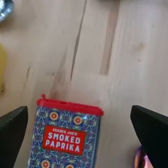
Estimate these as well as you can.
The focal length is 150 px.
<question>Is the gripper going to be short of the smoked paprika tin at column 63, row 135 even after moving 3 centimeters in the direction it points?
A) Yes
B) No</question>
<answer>B) No</answer>
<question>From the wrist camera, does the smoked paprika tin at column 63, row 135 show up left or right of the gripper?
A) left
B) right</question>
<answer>A) left</answer>
